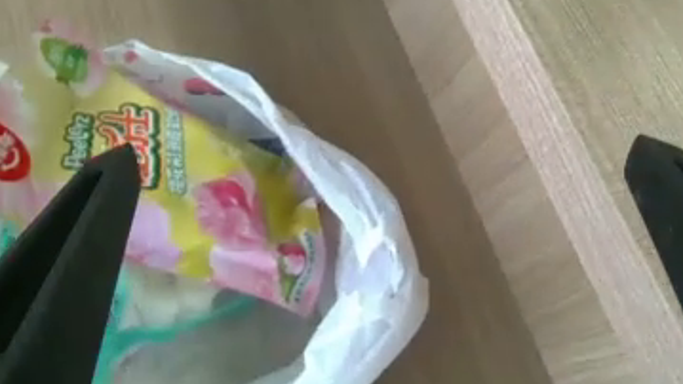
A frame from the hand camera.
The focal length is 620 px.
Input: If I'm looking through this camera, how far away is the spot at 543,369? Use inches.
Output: 18.9
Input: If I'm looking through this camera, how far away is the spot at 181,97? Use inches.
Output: 16.7
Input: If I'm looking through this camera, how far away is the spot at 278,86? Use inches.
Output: 20.1
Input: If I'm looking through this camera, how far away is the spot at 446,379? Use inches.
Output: 17.8
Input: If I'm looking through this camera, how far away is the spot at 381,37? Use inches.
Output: 22.6
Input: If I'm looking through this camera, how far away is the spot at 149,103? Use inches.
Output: 15.4
